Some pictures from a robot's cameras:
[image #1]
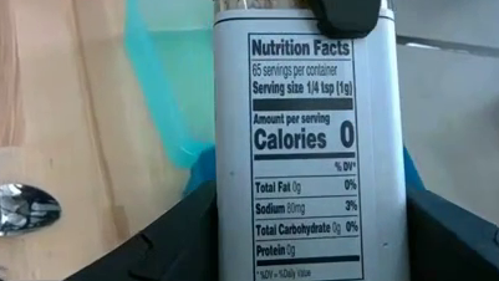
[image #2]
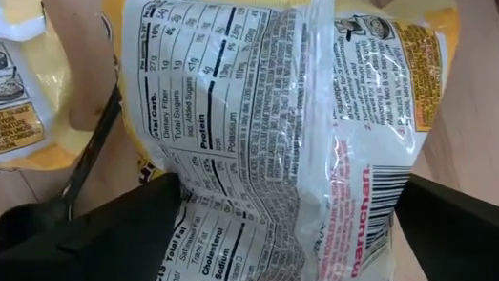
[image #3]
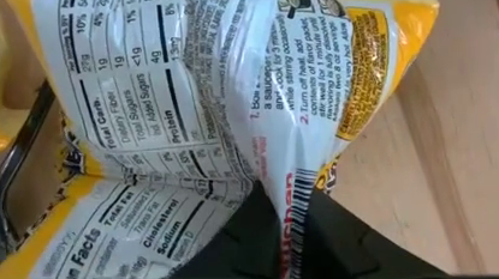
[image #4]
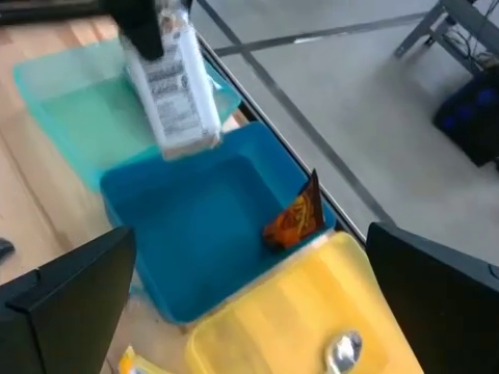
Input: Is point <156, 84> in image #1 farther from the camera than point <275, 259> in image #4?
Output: No
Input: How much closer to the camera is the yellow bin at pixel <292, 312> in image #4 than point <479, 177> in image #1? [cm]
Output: 158.1 centimeters
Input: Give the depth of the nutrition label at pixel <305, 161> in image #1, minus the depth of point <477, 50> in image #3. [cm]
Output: -4.7 centimeters
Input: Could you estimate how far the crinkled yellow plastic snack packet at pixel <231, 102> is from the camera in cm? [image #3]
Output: 8.9 centimeters
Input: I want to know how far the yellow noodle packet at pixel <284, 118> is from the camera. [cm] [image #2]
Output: 7.0 centimeters
